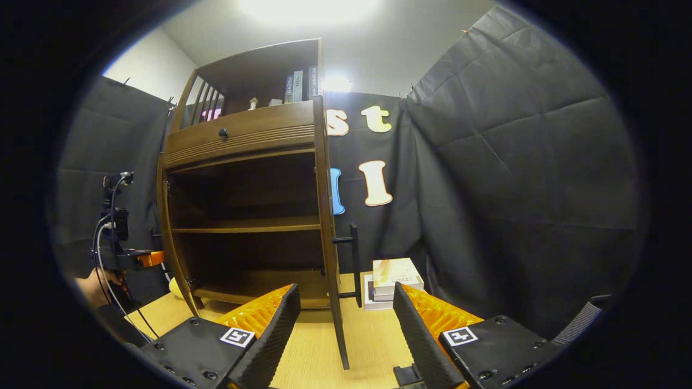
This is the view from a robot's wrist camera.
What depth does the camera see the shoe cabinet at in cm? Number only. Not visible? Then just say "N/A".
15.3
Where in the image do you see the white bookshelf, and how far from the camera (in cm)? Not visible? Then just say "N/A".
N/A
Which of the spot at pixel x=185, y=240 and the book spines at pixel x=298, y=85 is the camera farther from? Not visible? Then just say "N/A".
book spines at pixel x=298, y=85
